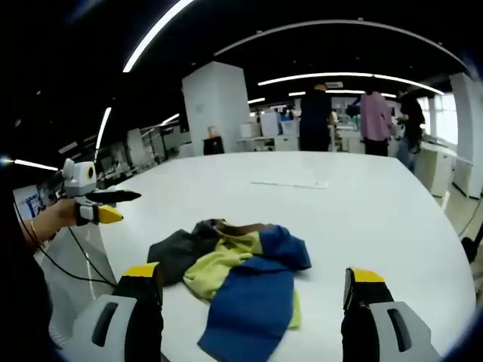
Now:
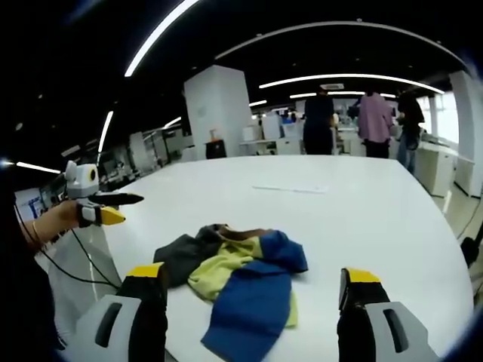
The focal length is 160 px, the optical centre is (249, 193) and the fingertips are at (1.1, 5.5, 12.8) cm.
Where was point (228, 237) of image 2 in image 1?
[225, 232]
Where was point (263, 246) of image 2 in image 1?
[262, 242]
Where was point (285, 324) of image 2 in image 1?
[288, 325]
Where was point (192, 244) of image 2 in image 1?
[188, 240]
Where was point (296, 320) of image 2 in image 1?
[299, 320]
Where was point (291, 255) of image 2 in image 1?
[292, 251]
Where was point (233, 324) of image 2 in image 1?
[232, 325]
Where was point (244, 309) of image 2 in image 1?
[244, 309]
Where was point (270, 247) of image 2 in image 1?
[271, 243]
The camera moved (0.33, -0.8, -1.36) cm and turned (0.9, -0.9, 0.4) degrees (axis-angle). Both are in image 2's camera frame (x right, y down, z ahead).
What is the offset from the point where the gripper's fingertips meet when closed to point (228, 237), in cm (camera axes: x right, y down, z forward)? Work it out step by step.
In image 1: (225, 232)
Lens distortion: small
Corrected for the turn = (225, 232) rotated by (-0.9, 0.9, -0.4) degrees = (228, 235)
Shift in y = 235 − 237 = -2 px, too small to triangulate
Estimated depth ≈ 31.3 cm
Right of the camera ≈ -4.3 cm
Down from the camera ≈ 8.7 cm
From the fingertips = (right, down, depth) − fingertips = (-4.3, 8.7, 31.3) − (1.1, 5.5, 12.8) = (-5.4, 3.2, 18.5) cm
Between the fingers? no
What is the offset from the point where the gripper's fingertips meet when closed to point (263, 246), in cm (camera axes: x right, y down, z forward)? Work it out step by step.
In image 1: (262, 242)
Lens distortion: small
Corrected for the turn = (262, 242) rotated by (-0.9, 0.9, -0.4) degrees = (265, 245)
Shift in x = 265 − 263 = 2 px, too small to triangulate
Estimated depth ≈ 26.7 cm
Right of the camera ≈ 2.3 cm
Down from the camera ≈ 9.2 cm
From the fingertips = (right, down, depth) − fingertips = (2.3, 9.2, 26.7) − (1.1, 5.5, 12.8) = (1.2, 3.7, 13.9) cm
Between the fingers? no
